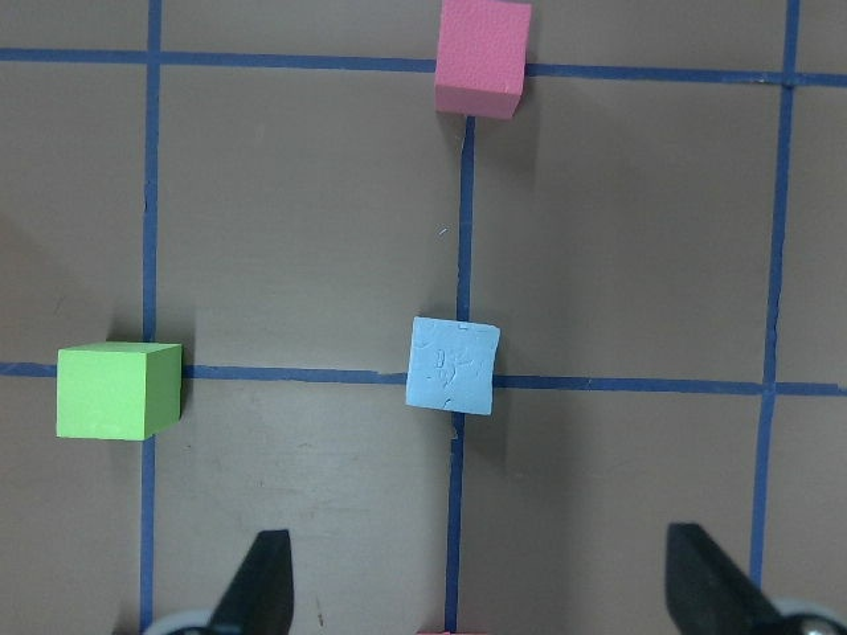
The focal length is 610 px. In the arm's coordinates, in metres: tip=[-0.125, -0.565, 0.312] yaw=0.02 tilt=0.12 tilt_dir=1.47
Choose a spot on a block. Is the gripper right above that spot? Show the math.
Block: pixel (115, 386)
Going straight down, the gripper lands at: (443, 405)
Error right in the picture: about -0.222 m
Error up in the picture: about 0.017 m
Picture right, in the arm's axes = (cos(yaw), sin(yaw)) = (cos(0.02), sin(0.02)) = (1.000, 0.020)
Picture up, in the arm's axes = (-sin(yaw), cos(yaw)) = (-0.020, 1.000)
Move = error right * picture right + error up * picture up = -0.222 * (1.000, 0.020) + 0.017 * (-0.020, 1.000) = (-0.222, 0.013) m
Target = tip + move = (-0.125, -0.565) + (-0.222, 0.013) = (-0.347, -0.552) m
Distance to move = sqrt((-0.222)^2 + 0.013^2) = 0.222 m
Lined up (within 0.02 m)? 0.222 >= 0.02, so no
